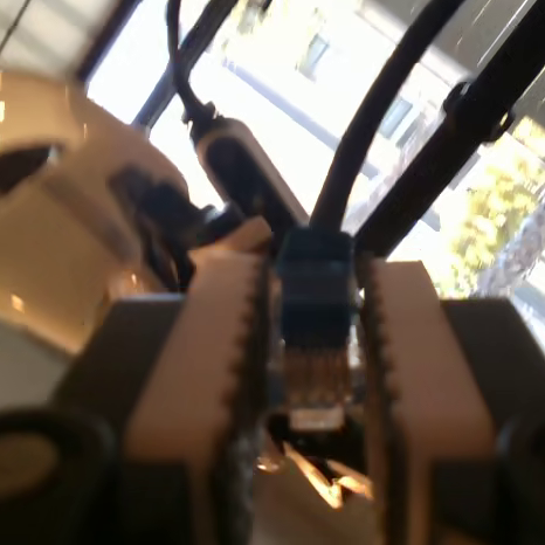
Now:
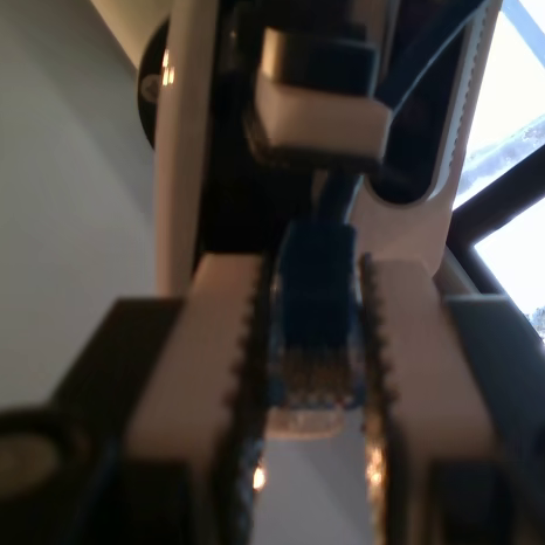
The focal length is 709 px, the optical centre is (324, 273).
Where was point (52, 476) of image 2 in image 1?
on the gripper
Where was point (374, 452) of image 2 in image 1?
moved
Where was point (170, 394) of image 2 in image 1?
on the gripper
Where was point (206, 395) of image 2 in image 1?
on the gripper
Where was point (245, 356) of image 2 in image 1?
on the gripper
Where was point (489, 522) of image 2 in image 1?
on the gripper
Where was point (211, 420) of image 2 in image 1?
on the gripper
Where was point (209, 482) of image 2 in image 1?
on the gripper
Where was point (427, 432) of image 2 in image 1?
on the gripper
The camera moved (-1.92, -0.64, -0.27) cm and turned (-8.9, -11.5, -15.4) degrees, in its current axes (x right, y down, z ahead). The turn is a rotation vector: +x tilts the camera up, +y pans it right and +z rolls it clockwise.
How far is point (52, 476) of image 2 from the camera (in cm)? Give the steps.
Same point in image 1: it moves with the camera, so can't triangulate
Depth ≈ 6.9 cm
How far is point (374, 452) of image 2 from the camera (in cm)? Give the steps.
Same point in image 1: it moved, so can't triangulate
Depth ≈ 7.6 cm
